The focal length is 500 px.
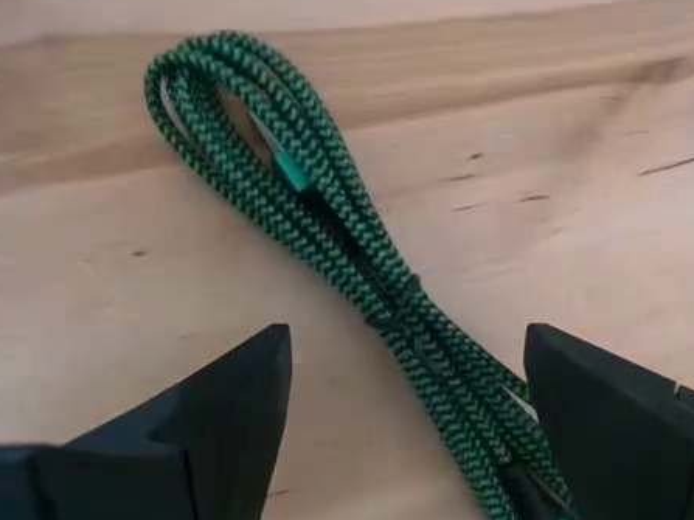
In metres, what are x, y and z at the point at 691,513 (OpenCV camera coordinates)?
(0.042, 0.031, 0.059)

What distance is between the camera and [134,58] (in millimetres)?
117

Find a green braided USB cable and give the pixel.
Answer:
(331, 211)

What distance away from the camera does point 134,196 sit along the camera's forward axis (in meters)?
0.114

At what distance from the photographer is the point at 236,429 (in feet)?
0.240

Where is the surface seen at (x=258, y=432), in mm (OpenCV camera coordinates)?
(-14, 28, 83)

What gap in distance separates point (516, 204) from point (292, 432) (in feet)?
0.258

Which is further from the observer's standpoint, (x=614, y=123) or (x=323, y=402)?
(x=614, y=123)

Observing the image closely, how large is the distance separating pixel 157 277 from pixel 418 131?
0.071m

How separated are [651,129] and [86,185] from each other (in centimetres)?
14.7

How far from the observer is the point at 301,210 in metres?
0.113

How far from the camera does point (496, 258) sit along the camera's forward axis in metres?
0.126

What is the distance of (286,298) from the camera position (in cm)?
11.7

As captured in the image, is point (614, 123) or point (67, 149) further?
point (614, 123)

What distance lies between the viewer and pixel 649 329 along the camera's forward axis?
5.16 inches

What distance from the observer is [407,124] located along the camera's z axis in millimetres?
126

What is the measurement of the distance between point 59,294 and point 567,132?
13.0 centimetres

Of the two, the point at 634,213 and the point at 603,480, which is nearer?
the point at 603,480
